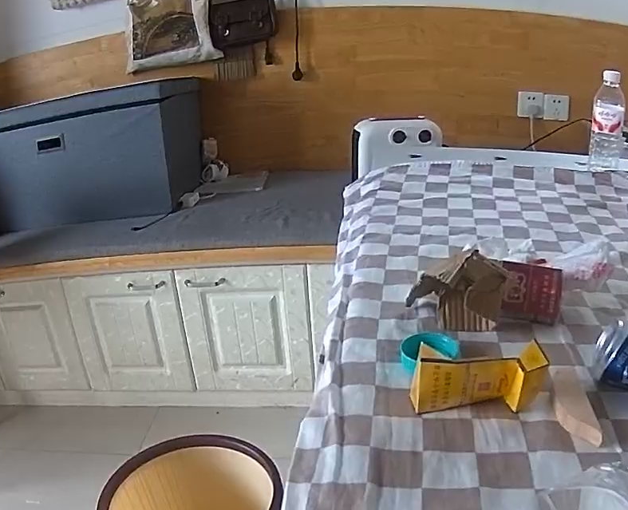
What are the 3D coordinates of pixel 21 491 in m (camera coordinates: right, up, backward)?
(-0.825, -0.592, -1.397)

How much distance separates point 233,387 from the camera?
164.0cm

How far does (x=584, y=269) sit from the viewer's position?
556mm

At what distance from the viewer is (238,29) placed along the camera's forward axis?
1734 mm

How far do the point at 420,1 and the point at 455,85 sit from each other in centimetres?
29.4

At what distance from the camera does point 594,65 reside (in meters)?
1.719

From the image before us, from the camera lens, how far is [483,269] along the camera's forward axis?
1.661ft

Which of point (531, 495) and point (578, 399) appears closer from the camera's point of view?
point (531, 495)

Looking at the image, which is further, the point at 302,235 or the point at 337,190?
the point at 337,190

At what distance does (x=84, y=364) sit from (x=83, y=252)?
0.369 meters

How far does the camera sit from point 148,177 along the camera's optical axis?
163.5cm

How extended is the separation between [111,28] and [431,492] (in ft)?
6.292

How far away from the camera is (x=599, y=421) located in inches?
16.27

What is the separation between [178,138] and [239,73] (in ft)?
1.035

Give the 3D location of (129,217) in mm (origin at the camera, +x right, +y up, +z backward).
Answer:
(-535, 125, -1682)

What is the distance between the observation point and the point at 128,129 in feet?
5.206

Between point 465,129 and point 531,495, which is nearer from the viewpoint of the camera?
point 531,495

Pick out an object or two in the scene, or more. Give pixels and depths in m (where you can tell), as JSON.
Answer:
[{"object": "yellow box", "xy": [475, 381], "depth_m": 0.422}, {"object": "wooden stick", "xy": [575, 413], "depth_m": 0.407}, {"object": "red pack", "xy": [531, 289], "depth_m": 0.563}, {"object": "teal cap", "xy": [428, 349]}, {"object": "brown cardboard scrap", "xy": [468, 289], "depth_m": 0.522}]
